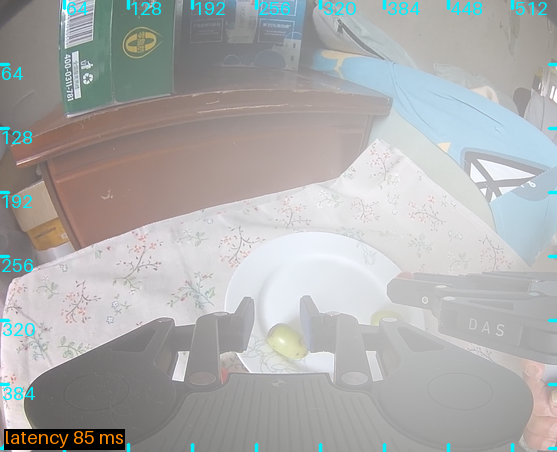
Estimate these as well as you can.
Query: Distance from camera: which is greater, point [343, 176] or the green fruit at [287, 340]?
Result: Point [343, 176] is deeper.
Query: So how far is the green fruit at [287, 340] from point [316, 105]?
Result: They're about 10.3 in apart.
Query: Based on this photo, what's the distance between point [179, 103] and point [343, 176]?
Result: Looks like 11.0 in.
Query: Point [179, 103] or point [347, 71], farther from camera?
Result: It would be point [347, 71].
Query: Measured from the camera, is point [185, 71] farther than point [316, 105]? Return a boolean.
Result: true
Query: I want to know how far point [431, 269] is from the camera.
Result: Roughly 12.3 in.
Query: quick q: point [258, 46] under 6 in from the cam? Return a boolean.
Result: false
